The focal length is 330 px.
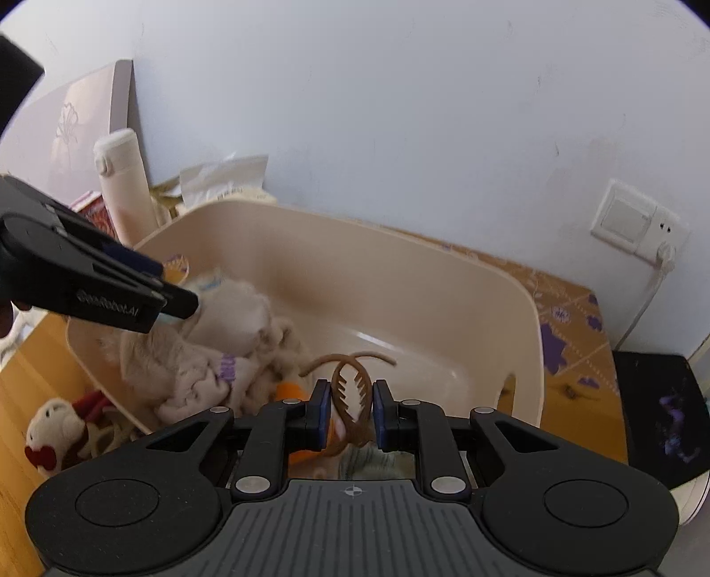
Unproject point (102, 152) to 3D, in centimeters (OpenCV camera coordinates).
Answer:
(-27.8, -17.4, 27.1)

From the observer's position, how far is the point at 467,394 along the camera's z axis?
0.839 ft

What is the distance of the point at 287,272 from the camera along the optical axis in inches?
11.56

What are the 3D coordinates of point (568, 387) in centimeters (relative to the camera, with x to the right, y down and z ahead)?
(22.2, 8.3, 27.5)

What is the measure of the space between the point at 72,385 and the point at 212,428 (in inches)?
11.48

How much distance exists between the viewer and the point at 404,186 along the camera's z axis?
409 millimetres

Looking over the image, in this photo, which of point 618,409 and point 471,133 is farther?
point 471,133

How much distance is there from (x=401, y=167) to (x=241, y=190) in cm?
20.0

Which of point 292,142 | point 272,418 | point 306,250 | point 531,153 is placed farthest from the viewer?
point 292,142

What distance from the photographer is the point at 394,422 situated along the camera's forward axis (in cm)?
9.3

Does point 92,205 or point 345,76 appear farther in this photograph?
point 345,76

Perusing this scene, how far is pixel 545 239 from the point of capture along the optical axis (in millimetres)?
384

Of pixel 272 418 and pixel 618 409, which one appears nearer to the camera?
pixel 272 418

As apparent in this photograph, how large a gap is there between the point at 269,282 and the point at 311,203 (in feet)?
0.668

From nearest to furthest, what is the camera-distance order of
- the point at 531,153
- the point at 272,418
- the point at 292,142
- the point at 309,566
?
the point at 309,566, the point at 272,418, the point at 531,153, the point at 292,142

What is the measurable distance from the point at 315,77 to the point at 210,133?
195 mm

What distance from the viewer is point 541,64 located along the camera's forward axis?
0.820 feet

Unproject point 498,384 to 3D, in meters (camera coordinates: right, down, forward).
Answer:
(0.105, 0.055, 0.211)

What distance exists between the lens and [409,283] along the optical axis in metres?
0.252

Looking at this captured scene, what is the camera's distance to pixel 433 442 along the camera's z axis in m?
0.072

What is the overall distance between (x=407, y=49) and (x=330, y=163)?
186 millimetres

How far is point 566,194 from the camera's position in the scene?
0.335 m

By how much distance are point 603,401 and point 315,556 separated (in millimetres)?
357
